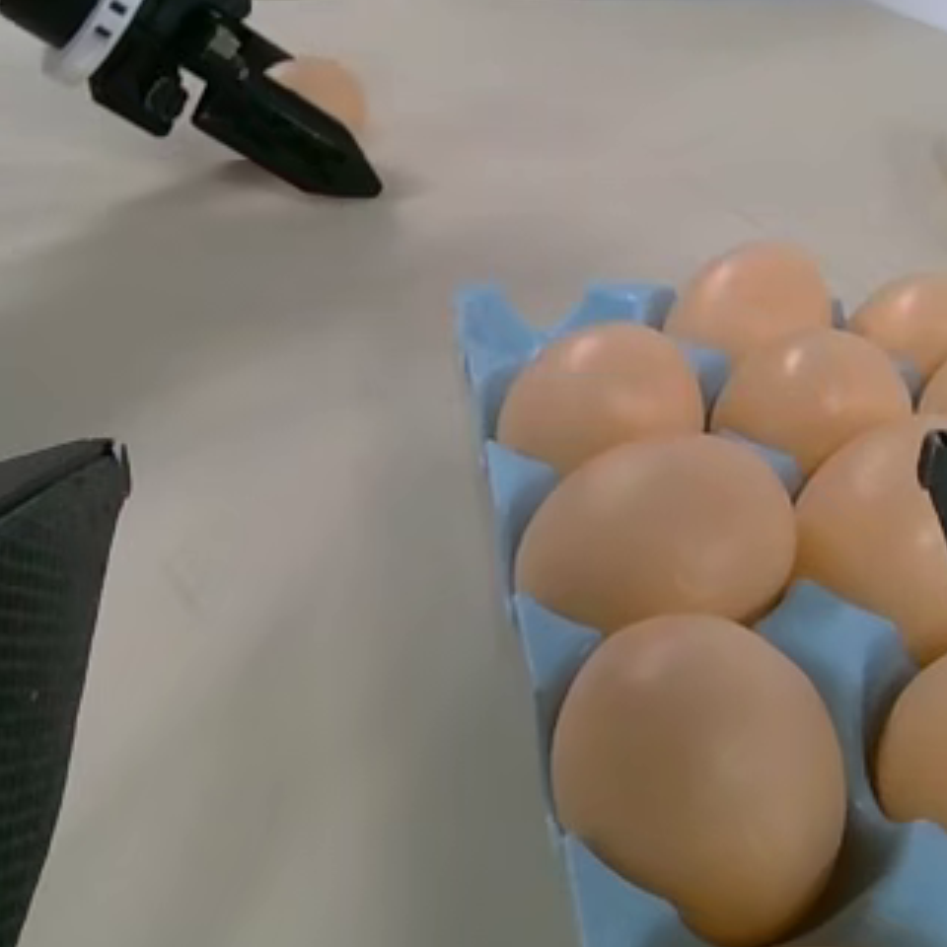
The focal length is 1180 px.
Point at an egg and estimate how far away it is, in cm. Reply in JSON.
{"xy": [696, 738], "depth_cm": 16.1}
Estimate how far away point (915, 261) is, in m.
0.435
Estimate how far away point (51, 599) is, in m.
0.085
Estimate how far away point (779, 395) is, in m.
0.249
